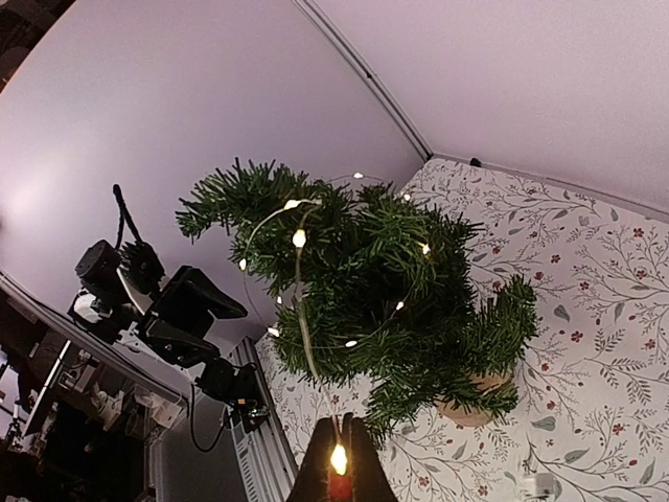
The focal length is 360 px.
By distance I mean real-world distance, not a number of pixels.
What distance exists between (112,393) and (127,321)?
4.215 ft

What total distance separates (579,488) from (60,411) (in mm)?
4302

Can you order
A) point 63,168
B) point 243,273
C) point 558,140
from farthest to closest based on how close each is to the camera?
point 243,273, point 63,168, point 558,140

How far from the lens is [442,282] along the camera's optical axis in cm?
26.9

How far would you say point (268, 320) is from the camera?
0.985m

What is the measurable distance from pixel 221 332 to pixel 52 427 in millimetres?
3426

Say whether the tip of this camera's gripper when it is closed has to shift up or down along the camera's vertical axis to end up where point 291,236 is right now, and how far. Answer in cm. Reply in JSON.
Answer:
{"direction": "up", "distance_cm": 6.1}

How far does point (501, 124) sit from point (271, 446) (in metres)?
0.785

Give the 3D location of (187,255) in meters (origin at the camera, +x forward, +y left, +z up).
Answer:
(0.840, 0.371, -0.016)

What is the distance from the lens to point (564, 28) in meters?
0.330

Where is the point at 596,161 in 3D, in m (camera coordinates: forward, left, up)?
(0.470, -0.431, 0.145)

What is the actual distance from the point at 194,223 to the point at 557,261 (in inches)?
20.31

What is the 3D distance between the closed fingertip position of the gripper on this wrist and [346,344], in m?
0.147

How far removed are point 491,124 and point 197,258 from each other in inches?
29.47

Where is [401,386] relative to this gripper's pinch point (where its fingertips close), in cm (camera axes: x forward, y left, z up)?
(20.5, -5.7, -6.9)

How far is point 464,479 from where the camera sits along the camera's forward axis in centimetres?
37.7

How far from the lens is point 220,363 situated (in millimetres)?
715

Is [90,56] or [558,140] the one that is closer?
[558,140]

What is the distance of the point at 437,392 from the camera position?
0.303m

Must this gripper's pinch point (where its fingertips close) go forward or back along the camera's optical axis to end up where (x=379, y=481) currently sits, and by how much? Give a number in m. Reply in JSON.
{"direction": "back", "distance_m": 0.032}

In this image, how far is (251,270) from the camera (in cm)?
27.5

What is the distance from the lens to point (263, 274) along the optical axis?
10.56 inches

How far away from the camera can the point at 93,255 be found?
0.358 metres

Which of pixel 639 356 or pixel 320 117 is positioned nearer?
pixel 639 356

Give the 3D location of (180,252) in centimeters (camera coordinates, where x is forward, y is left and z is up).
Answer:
(83.0, 38.7, -0.8)

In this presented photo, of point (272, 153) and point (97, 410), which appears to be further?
point (97, 410)

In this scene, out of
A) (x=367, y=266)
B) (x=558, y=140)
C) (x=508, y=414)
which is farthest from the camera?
(x=558, y=140)
